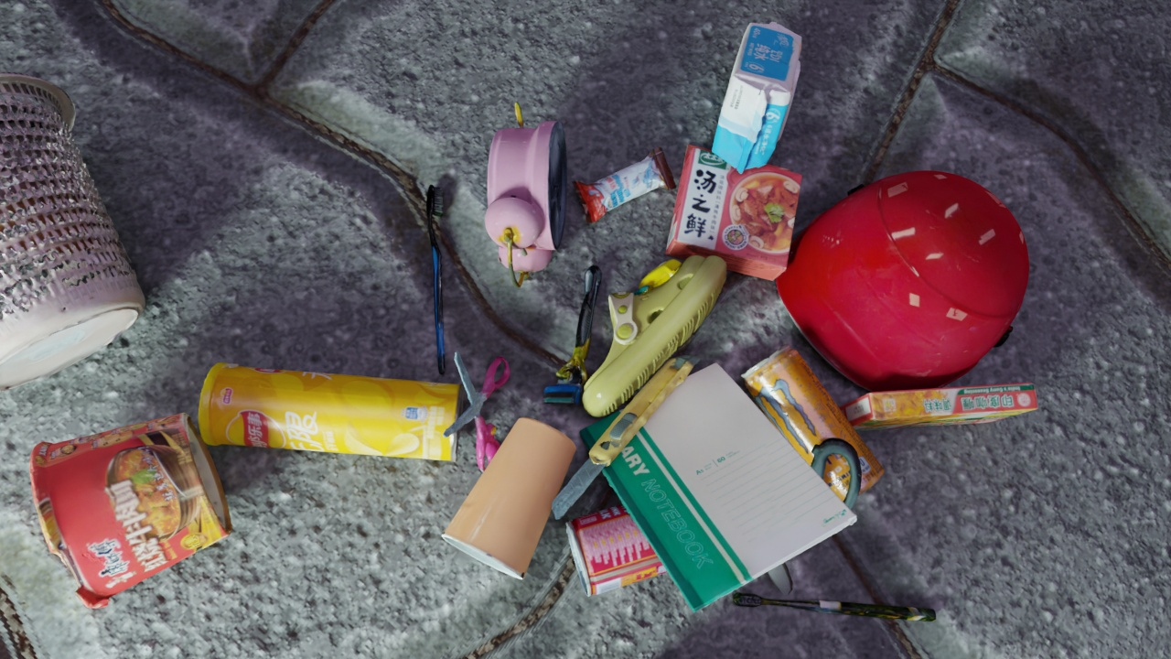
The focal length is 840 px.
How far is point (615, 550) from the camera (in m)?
0.692
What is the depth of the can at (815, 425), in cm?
77.2
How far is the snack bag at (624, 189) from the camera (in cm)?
83.4
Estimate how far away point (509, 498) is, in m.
0.687
